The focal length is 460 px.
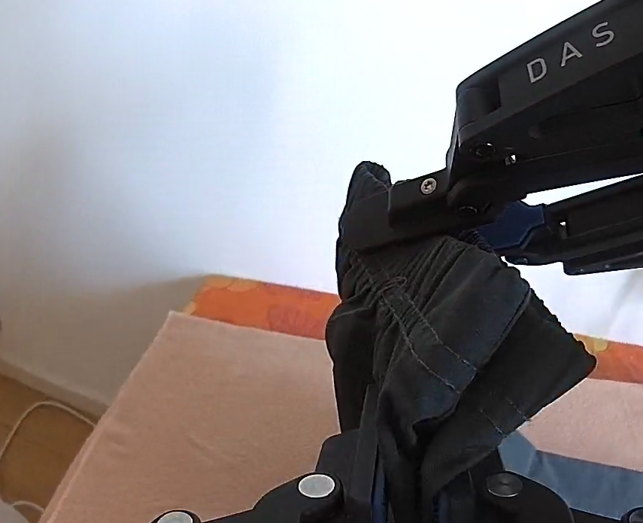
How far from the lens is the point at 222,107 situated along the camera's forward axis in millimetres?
403

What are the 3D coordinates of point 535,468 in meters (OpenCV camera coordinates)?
(0.147, 0.148, 0.279)

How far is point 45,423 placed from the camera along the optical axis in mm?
638

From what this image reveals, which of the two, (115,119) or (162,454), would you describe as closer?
(162,454)

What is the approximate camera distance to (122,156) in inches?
17.63

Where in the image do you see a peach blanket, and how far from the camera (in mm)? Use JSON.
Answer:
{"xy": [207, 446], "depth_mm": 294}

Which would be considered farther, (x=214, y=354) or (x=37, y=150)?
(x=37, y=150)

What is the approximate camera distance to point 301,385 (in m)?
0.355

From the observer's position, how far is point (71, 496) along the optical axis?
0.240 meters

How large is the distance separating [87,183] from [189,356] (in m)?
0.248

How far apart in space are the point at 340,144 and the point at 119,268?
309 mm

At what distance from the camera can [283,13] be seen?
35.1 cm

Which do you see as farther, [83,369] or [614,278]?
[83,369]

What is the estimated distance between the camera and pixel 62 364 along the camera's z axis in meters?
0.645

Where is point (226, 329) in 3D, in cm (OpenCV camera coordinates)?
(-8.6, 6.0, 40.5)

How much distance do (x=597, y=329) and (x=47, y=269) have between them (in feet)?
2.259

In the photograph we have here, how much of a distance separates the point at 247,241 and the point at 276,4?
23.2 centimetres

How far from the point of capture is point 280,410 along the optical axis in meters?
0.330
